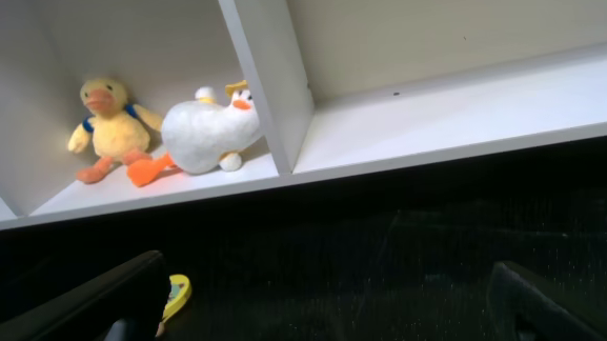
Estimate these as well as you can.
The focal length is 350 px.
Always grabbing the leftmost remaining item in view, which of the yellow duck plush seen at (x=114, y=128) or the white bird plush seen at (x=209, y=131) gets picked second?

the white bird plush

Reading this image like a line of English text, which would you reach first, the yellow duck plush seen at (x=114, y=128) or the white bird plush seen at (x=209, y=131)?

the yellow duck plush

